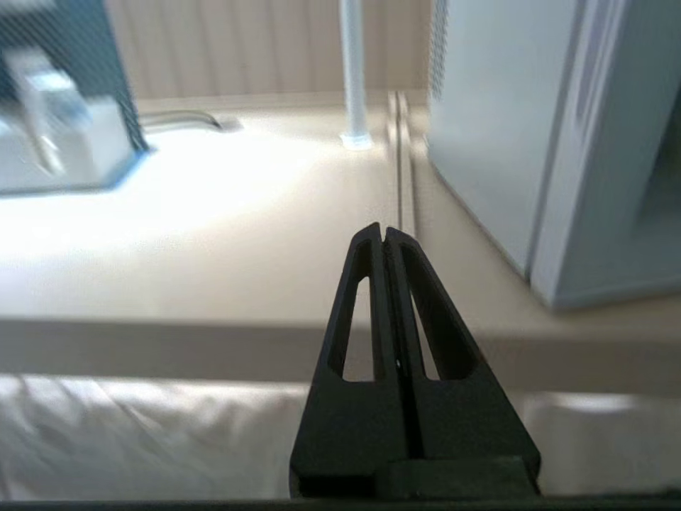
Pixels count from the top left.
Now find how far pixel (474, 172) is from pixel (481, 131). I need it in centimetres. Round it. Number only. 5
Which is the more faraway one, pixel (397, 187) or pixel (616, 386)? pixel (397, 187)
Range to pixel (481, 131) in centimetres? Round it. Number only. 52
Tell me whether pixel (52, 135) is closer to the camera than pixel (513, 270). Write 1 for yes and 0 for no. 0
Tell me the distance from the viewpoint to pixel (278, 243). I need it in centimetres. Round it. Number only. 57
